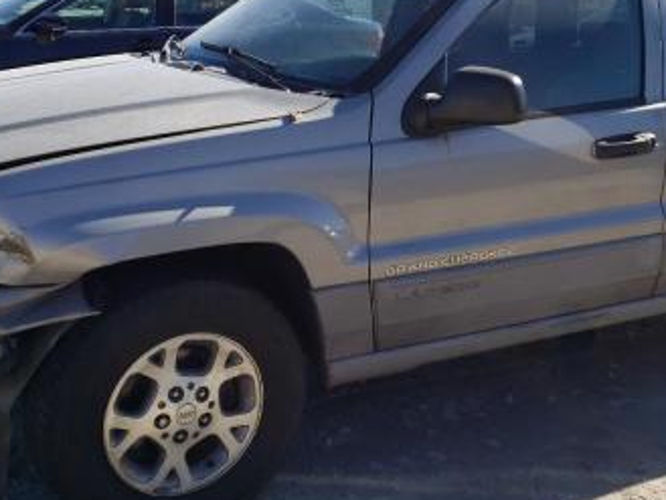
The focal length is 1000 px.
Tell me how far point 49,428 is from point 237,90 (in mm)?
1293

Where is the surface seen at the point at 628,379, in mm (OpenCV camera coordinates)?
(1356, 593, 4588)

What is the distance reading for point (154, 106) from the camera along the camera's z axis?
3337 millimetres

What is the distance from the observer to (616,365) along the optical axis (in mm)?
4727

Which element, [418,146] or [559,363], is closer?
[418,146]

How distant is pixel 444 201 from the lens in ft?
11.2

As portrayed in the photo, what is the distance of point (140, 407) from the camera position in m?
3.14

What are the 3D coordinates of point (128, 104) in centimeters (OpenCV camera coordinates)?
(-69, -49, 338)

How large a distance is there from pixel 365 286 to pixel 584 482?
1.16 metres

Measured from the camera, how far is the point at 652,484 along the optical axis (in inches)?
146

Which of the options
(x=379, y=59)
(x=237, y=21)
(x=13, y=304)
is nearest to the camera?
(x=13, y=304)

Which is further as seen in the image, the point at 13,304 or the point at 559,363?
the point at 559,363

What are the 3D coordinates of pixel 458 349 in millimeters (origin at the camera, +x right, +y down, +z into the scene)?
(458, 360, 3656)

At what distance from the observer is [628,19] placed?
3.84 metres

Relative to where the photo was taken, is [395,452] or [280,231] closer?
[280,231]

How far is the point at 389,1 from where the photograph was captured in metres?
3.68

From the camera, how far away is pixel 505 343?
3755 mm

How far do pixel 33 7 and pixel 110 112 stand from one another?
532cm

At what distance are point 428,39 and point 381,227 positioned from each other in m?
0.68

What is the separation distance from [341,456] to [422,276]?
2.76 ft

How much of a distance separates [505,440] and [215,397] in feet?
4.41

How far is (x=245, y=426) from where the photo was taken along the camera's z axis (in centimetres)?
331

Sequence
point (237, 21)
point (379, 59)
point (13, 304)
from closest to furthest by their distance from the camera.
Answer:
point (13, 304), point (379, 59), point (237, 21)
